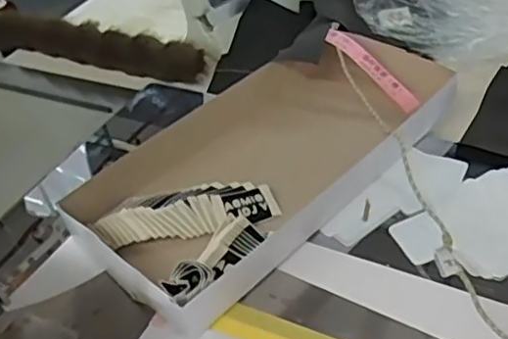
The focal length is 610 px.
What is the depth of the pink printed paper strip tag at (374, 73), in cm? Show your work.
Endpoints: (329, 29), (416, 108)
True size ≈ 11.0 cm
Apparent size = √((416 − 329)² + (108 − 29)²) = 118 px
Distance from the camera = focal length × true size / apparent size = 610 × 11.0 / 118 = 56.9 cm
